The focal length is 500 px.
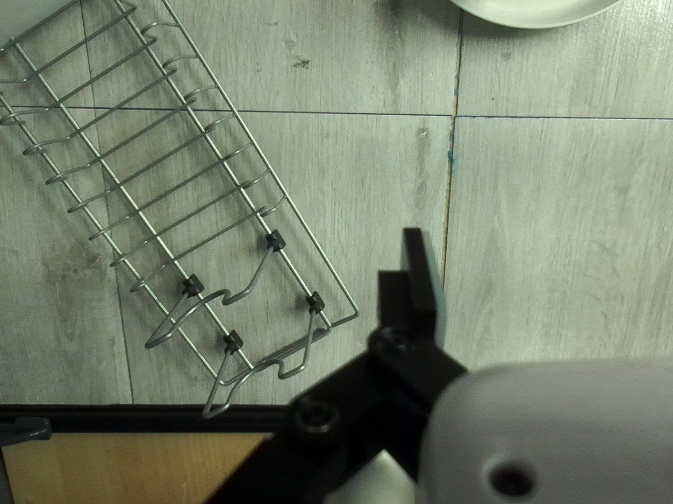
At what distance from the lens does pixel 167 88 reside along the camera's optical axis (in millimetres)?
433

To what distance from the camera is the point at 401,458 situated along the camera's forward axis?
4.24 inches

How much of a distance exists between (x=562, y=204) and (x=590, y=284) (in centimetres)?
8.8

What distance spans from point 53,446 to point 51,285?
0.187 metres

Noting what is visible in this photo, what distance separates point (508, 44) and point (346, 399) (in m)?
0.402

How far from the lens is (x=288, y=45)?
0.421 meters

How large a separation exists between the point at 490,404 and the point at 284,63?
401 millimetres

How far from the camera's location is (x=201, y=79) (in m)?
0.431

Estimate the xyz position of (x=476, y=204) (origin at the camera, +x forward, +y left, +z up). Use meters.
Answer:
(0.458, -0.129, 0.044)

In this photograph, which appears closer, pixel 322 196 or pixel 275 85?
pixel 275 85

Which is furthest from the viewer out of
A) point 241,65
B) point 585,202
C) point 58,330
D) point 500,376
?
point 58,330

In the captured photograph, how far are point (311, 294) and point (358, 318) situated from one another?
0.174 ft

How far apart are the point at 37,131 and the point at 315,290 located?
277 millimetres

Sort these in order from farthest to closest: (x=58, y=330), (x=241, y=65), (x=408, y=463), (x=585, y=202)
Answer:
(x=58, y=330) > (x=585, y=202) > (x=241, y=65) > (x=408, y=463)

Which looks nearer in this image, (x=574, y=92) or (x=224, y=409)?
(x=574, y=92)

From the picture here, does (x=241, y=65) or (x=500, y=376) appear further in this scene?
(x=241, y=65)

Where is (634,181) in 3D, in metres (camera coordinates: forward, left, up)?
(0.448, -0.274, 0.065)

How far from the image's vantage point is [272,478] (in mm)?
89

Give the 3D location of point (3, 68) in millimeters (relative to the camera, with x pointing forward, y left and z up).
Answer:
(430, 273, 151)

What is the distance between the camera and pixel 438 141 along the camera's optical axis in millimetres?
442

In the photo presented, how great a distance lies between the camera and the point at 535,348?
0.501 meters

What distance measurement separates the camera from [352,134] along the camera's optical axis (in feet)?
1.450

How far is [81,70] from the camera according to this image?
0.429 meters
